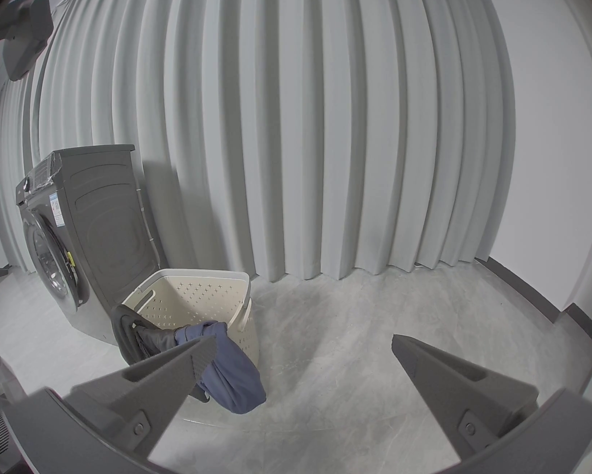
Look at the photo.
Which is closer: the surface at (453, 209), the cream laundry basket at pixel (191, 279)?
cream laundry basket at pixel (191, 279)
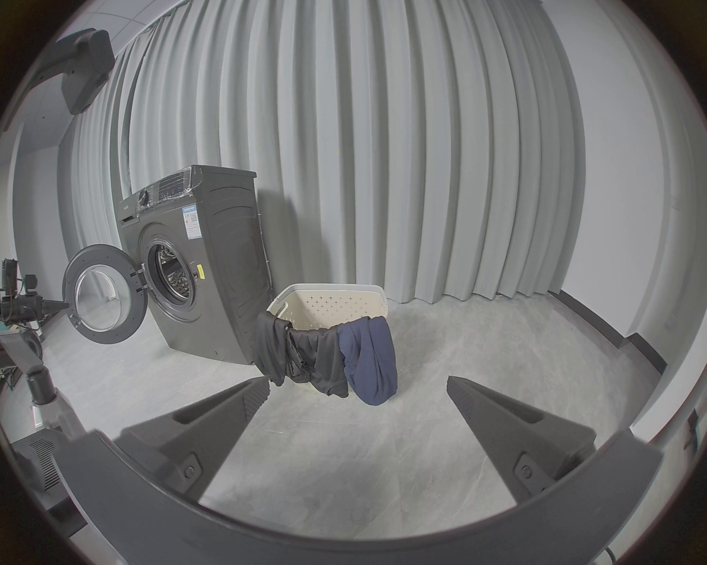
Which is closer: the cream laundry basket at pixel (330, 302), the navy garment at pixel (369, 356)?
navy garment
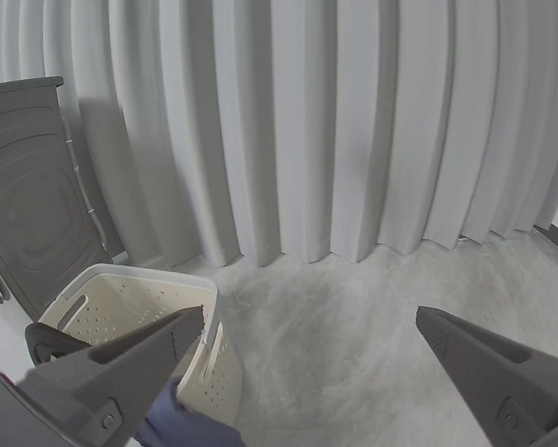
Which is closer: the surface at (321, 330), the basket at pixel (120, 296)?
basket at pixel (120, 296)
